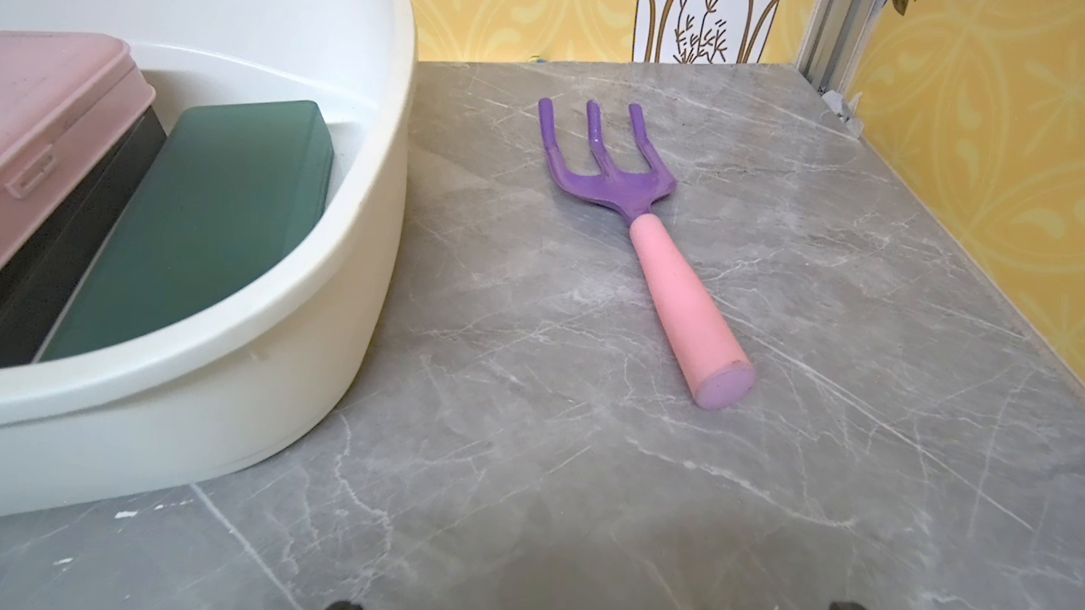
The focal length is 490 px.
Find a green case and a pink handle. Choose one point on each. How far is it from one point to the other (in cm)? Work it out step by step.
Green case: pixel (226, 205), depth ~ 21.7 cm
Pink handle: pixel (714, 366), depth ~ 19.1 cm
Difference across the image ~ 21.9 cm
Depth difference = 21.7 - 19.1 = 2.6 cm
Distance = sqrt(difference across the image**2 + depth difference**2) = sqrt(21.9**2 + 2.6**2) = 22.1 cm
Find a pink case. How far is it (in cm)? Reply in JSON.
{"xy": [3, 112], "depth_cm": 19.7}
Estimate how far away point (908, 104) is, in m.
0.391
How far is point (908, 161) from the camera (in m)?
0.396
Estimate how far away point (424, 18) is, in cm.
40.2
